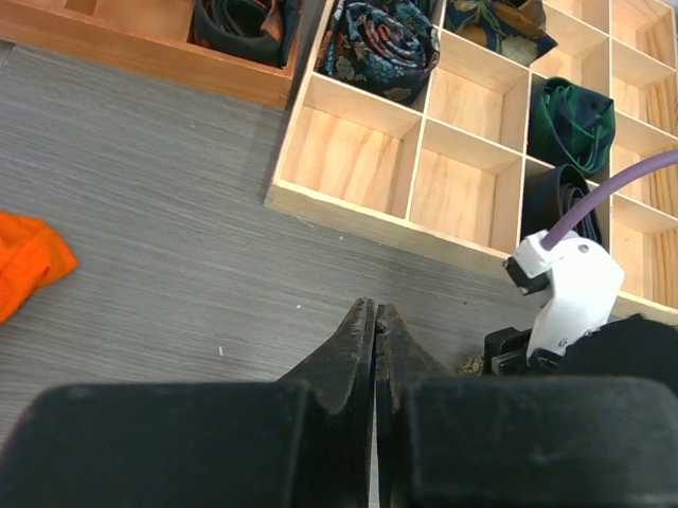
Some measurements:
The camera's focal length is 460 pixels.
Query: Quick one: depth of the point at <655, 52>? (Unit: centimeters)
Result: The camera is 57.6 centimetres from the point at <655, 52>.
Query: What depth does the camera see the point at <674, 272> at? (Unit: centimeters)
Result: Roughly 46.5 centimetres.
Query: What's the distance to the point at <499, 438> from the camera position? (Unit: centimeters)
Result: Approximately 3.1 centimetres.
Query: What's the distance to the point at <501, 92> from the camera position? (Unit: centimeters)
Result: It's roughly 50.2 centimetres from the lens.
